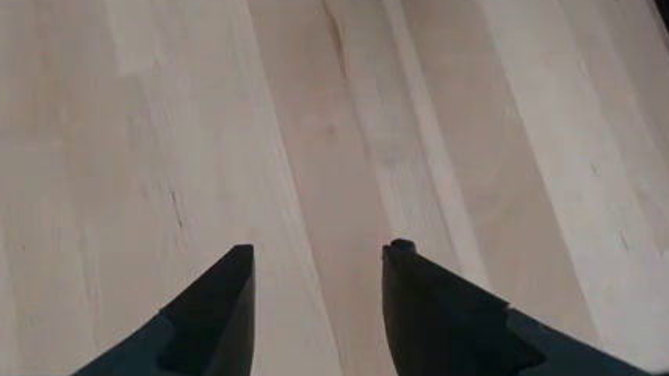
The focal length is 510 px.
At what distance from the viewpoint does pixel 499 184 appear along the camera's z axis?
1.026 feet

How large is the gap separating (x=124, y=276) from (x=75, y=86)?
13.1 cm

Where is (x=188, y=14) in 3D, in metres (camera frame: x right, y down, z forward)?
(-0.098, -0.116, 0.329)

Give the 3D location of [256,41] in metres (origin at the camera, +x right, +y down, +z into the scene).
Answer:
(-0.052, -0.096, 0.326)

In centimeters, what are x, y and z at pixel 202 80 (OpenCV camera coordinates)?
(-8.6, -7.0, 32.2)

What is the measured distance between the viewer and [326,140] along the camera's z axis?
0.32 m

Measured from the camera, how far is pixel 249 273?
8.7 cm

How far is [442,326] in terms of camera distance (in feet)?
0.26

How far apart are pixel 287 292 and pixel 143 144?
0.13 meters

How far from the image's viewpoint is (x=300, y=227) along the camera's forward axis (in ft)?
1.01

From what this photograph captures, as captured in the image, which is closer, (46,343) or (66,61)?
(46,343)

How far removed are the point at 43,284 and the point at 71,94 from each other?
125 millimetres

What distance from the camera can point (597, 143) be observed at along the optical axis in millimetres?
317

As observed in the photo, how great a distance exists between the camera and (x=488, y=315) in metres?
0.08

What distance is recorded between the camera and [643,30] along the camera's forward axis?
12.90 inches

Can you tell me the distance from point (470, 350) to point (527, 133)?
0.889 ft

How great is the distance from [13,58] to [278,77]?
0.18 meters

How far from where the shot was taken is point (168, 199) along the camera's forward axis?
0.31 metres

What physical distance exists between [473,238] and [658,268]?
102 millimetres
